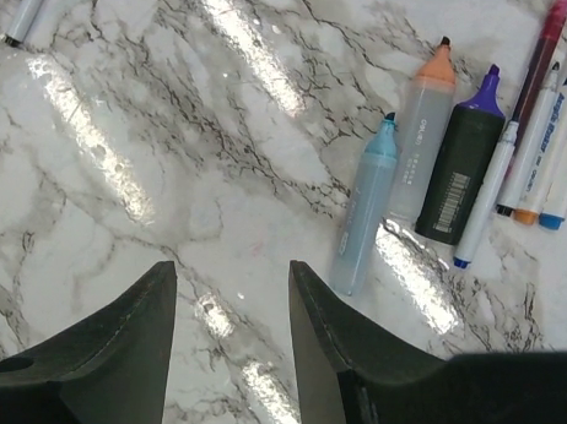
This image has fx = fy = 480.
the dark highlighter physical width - 0.026 metres
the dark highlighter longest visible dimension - 0.098 metres
